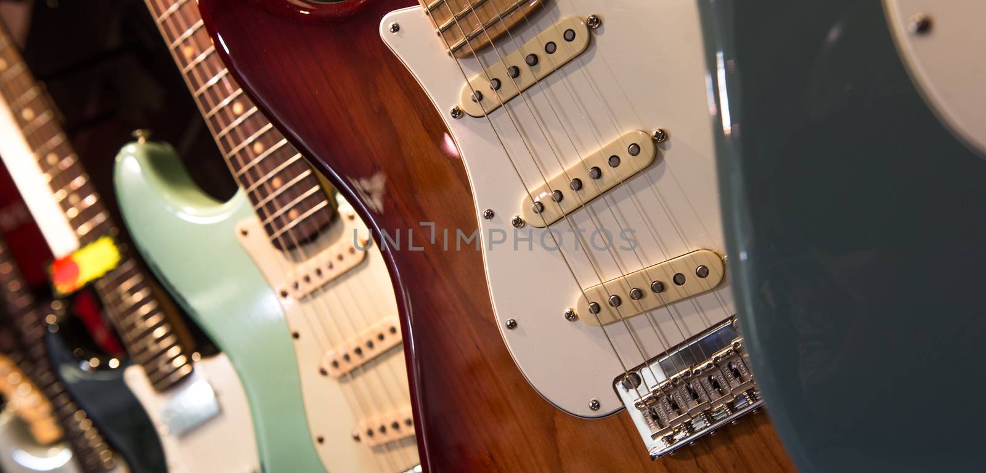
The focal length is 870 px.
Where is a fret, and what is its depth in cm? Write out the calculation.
Location: (291, 204)
Endpoints: (261, 223), (320, 187)
Apparent size = √((320 - 261)² + (223 - 187)²) = 69 px
Actual size ≈ 4.9 cm
Distance = focal length × actual size / apparent size = 870 × 4.9 / 69 = 61.8 cm
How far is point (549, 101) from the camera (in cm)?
45.5
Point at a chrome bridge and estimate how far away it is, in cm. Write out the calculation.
Location: (690, 388)
Endpoints: (635, 424), (745, 355)
Apparent size = √((745 - 635)² + (424 - 355)²) = 130 px
Actual size ≈ 6.5 cm
Distance = focal length × actual size / apparent size = 870 × 6.5 / 130 = 43.5 cm
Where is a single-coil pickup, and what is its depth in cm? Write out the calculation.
Location: (652, 287)
Endpoints: (577, 313), (723, 265)
Apparent size = √((723 - 577)² + (313 - 265)²) = 154 px
Actual size ≈ 7.7 cm
Distance = focal length × actual size / apparent size = 870 × 7.7 / 154 = 43.5 cm
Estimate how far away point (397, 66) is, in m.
0.483
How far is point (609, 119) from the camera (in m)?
0.443
